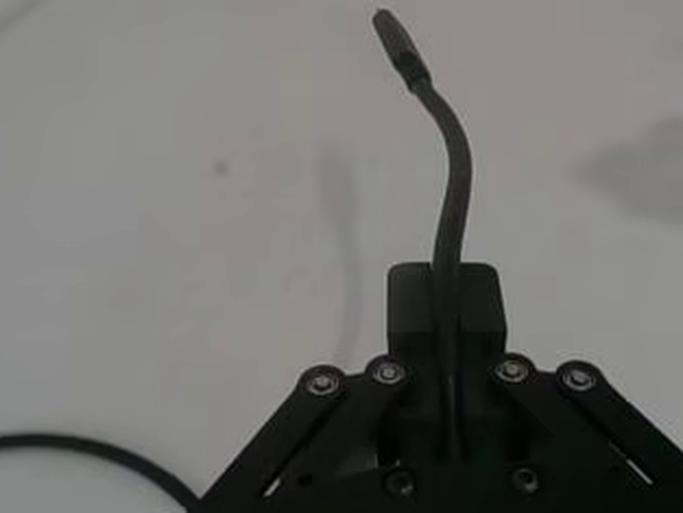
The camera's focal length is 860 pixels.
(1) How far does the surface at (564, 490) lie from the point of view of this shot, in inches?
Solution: 4.5 in
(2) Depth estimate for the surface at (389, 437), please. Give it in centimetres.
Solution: 14.6 cm
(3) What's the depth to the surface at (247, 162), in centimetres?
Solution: 37.8 cm
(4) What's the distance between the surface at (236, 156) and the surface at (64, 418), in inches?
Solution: 5.1 in
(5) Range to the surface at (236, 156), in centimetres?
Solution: 38.1 cm
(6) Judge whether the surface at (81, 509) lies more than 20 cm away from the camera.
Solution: yes
